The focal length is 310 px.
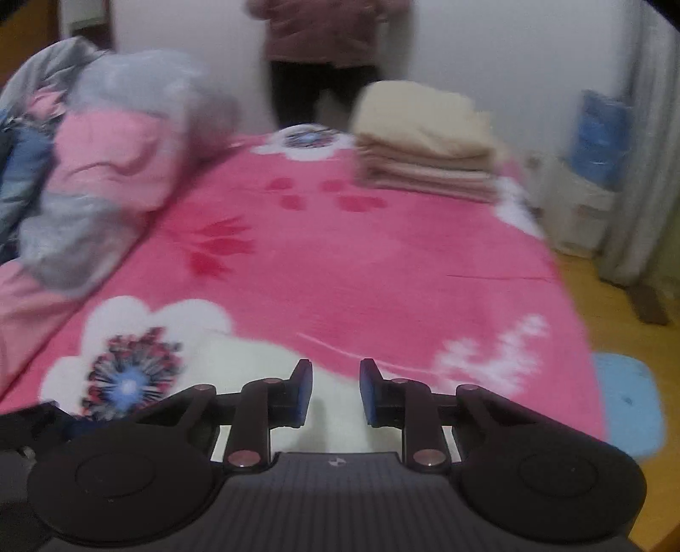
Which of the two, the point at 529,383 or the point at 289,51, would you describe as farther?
the point at 289,51

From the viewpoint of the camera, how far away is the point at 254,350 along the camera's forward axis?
22.2 centimetres

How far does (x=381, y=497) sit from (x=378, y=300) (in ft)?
0.837

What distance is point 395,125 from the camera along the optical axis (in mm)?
417

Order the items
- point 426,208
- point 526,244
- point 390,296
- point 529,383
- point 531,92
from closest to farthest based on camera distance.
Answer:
point 529,383, point 390,296, point 526,244, point 426,208, point 531,92

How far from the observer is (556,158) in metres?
1.099

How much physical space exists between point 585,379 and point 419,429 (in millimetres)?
270

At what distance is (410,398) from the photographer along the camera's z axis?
8.4cm

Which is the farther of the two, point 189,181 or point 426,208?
point 189,181

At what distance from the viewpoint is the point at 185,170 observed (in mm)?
474

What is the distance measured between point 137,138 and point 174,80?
0.137 metres

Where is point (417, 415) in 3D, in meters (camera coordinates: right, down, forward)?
(0.021, 0.032, 0.074)

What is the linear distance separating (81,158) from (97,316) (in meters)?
0.225

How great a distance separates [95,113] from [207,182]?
10.11 inches

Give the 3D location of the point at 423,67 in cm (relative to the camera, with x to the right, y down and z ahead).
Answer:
(35.6, -90.2, 102.2)

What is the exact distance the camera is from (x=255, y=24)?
3.208 feet

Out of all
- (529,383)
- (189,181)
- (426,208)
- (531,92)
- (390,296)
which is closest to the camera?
(529,383)

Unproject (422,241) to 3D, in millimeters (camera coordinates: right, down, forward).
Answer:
(103, -56, 364)

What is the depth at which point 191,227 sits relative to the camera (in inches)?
15.88

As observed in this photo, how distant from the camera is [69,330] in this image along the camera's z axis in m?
0.267

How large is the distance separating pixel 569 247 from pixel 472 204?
111.5cm

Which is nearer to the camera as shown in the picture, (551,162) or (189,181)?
(189,181)

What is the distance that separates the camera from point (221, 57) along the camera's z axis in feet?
3.644
